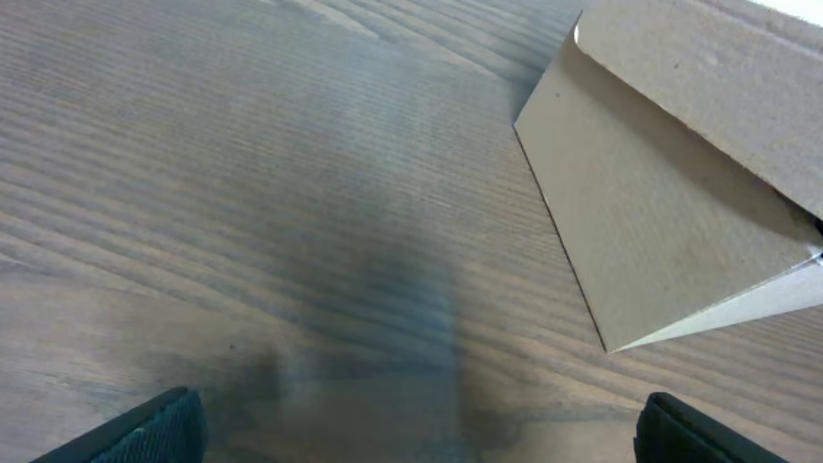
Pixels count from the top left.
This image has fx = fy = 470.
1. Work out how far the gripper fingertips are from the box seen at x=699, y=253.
12.2 cm
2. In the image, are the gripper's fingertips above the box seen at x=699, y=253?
no
